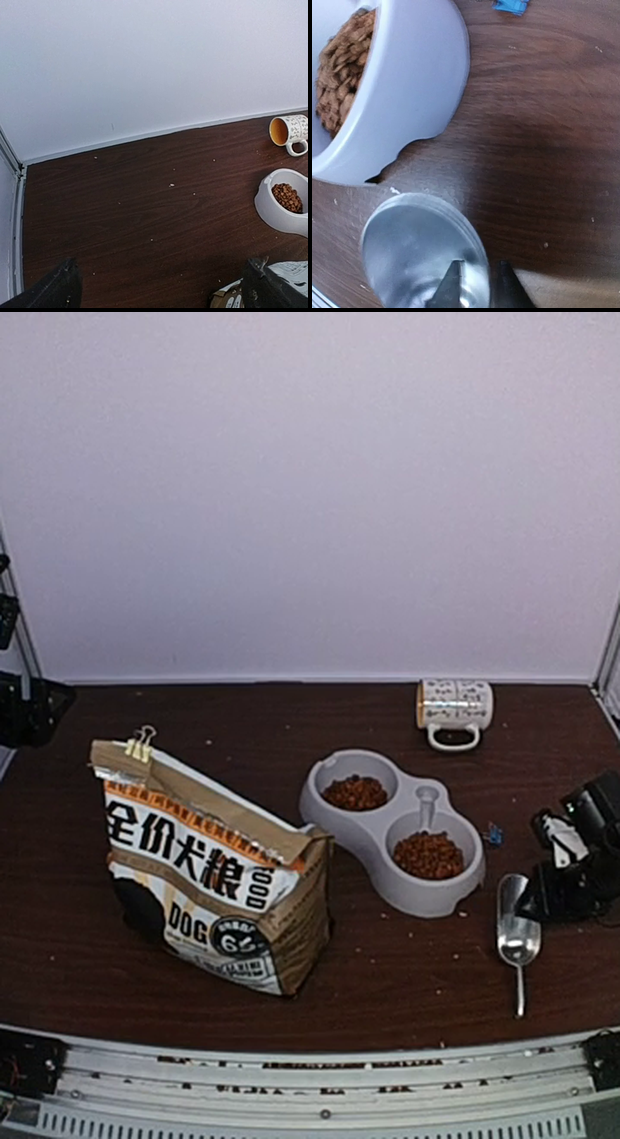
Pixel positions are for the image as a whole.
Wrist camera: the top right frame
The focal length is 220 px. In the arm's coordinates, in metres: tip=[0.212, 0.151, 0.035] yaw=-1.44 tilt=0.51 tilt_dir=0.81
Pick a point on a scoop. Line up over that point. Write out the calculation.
Scoop: pixel (412, 247)
Going straight down, the gripper lands at: (495, 246)
Offset right in the picture ≈ -0.025 m
Offset up in the picture ≈ 0.013 m
Picture right, in the arm's axes = (cos(yaw), sin(yaw)) = (cos(-1.44), sin(-1.44)) = (0.130, -0.991)
Picture up, in the arm's axes = (-sin(yaw), cos(yaw)) = (0.991, 0.130)
Move = offset right × picture right + offset up × picture up = -0.025 × (0.130, -0.991) + 0.013 × (0.991, 0.130) = (0.010, 0.026) m
Target = tip + move = (0.212, 0.151) + (0.010, 0.026) = (0.222, 0.177) m
Length of the move = √(0.010² + 0.026²) = 0.028 m
Lined up already (within 0.02 m)? 0.028 ≥ 0.02, so no
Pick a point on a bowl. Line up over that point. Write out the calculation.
Bowl: pixel (425, 77)
Going straight down, the gripper lands at: (495, 246)
Offset right in the picture ≈ -0.022 m
Offset up in the picture ≈ 0.089 m
Picture right, in the arm's axes = (cos(yaw), sin(yaw)) = (cos(-1.44), sin(-1.44)) = (0.130, -0.991)
Picture up, in the arm's axes = (-sin(yaw), cos(yaw)) = (0.991, 0.130)
Move = offset right × picture right + offset up × picture up = -0.022 × (0.130, -0.991) + 0.089 × (0.991, 0.130) = (0.085, 0.033) m
Target = tip + move = (0.212, 0.151) + (0.085, 0.033) = (0.297, 0.184) m
Length of the move = √(0.085² + 0.033²) = 0.091 m
Lined up already (within 0.02 m)? 0.091 ≥ 0.02, so no
